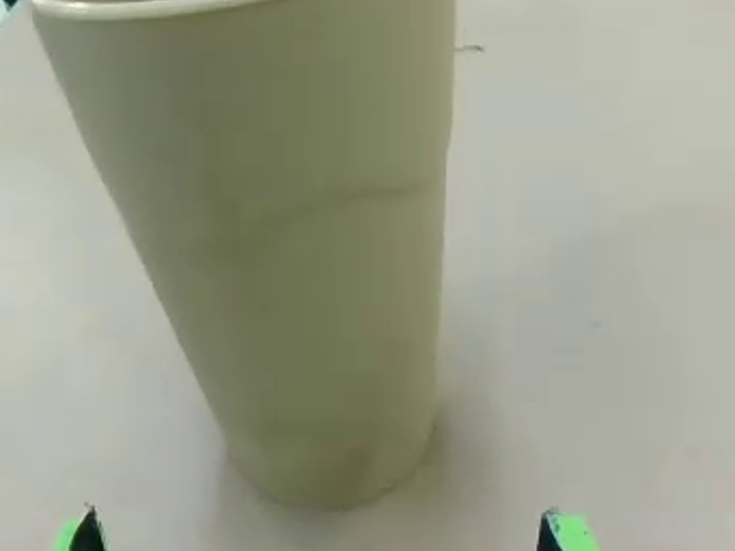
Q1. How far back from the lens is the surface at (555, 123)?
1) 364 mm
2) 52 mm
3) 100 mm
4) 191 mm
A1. 1)

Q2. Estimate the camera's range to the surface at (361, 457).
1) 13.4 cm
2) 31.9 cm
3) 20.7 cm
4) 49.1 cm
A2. 3)

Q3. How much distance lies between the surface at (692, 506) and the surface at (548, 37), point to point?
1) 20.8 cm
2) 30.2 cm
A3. 2)

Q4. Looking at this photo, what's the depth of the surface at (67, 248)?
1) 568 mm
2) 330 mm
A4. 2)

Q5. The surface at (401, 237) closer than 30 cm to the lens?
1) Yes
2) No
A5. 1)

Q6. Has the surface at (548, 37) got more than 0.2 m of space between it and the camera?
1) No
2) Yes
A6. 2)

